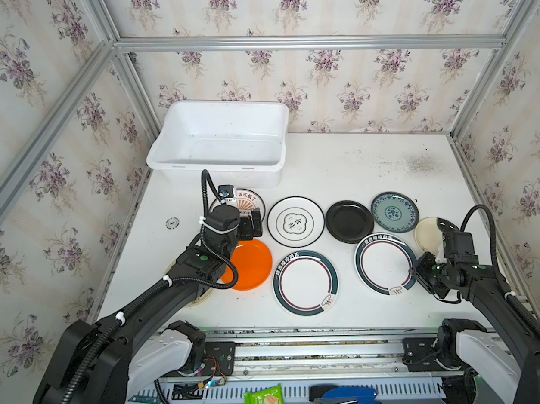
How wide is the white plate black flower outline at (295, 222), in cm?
17.7
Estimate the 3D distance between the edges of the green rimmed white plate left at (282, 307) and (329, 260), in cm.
17.6
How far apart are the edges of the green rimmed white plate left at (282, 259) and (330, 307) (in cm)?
17.8
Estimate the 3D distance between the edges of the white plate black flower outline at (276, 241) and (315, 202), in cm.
17.6
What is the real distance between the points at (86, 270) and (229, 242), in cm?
49.0
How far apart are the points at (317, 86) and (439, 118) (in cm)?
51.2
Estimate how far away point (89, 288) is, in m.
0.858
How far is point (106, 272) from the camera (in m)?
0.918
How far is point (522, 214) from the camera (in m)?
0.950
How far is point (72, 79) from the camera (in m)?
0.803
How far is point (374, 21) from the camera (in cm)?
98.5
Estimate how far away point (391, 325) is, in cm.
80.7
